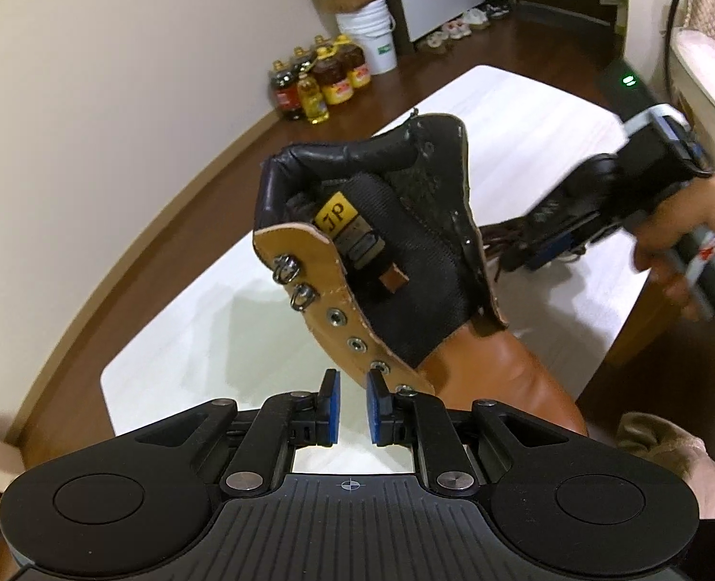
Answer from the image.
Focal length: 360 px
<question>Is it more than 10 centimeters from the camera to the point at (333, 485)?</question>
<answer>no</answer>
<question>Relative to the camera, is the point at (319, 44) nearer than the point at (435, 53)?</question>
<answer>yes</answer>
<question>Of the point at (317, 379) and the point at (97, 316), which lies nearer to the camera?</question>
<answer>the point at (317, 379)</answer>
